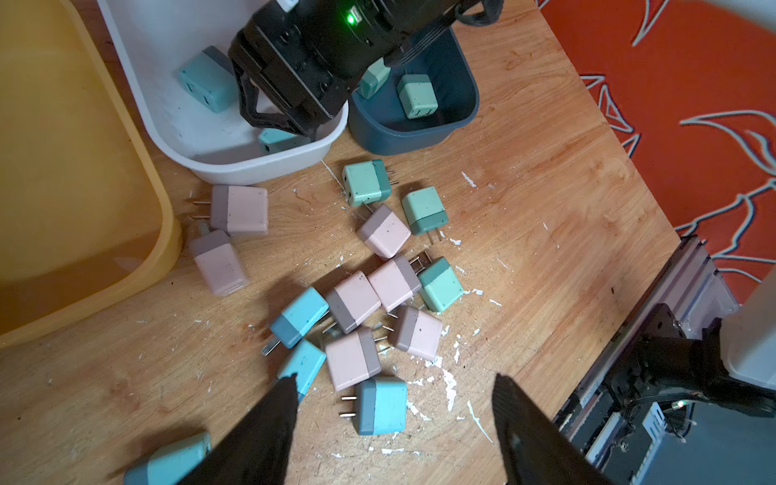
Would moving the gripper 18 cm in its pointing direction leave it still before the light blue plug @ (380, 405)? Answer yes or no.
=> No.
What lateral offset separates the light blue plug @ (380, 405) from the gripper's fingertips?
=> 10 mm left or so.
